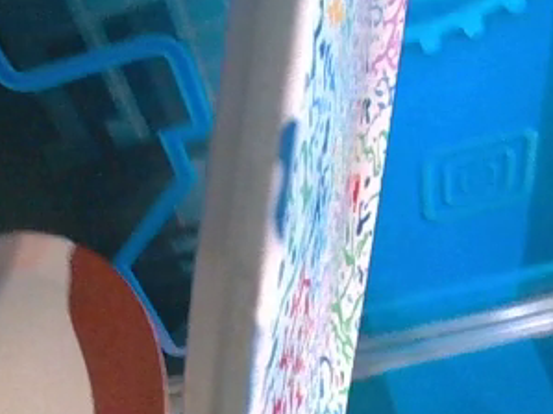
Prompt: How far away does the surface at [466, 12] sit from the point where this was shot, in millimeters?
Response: It's roughly 602 mm from the lens.

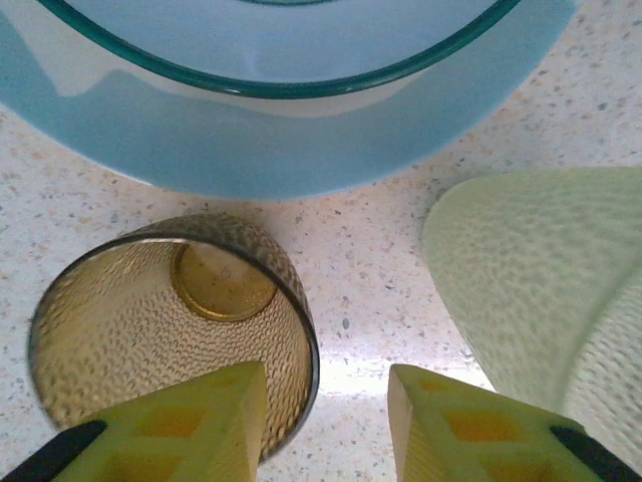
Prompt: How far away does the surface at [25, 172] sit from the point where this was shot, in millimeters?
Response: It's roughly 160 mm from the lens.

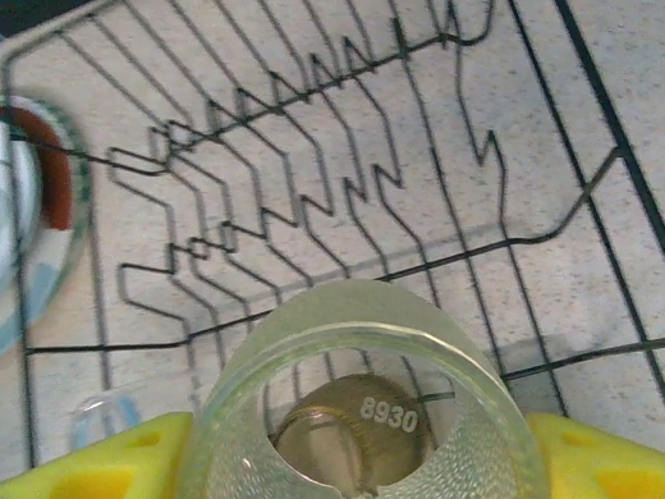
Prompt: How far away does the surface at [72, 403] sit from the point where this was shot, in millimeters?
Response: It's roughly 414 mm from the lens.

